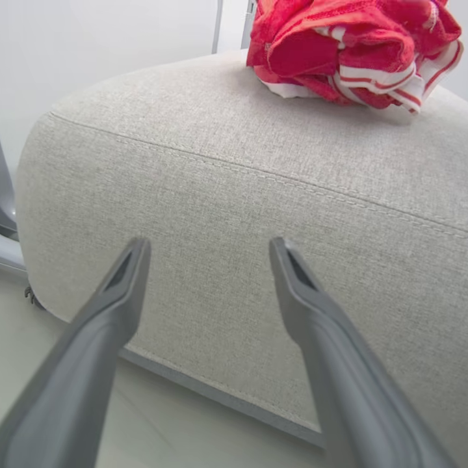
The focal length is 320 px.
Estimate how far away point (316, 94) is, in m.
0.290
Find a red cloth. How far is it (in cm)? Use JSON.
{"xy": [368, 51], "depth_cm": 22.1}
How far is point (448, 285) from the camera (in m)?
0.192
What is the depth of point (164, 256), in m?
0.248
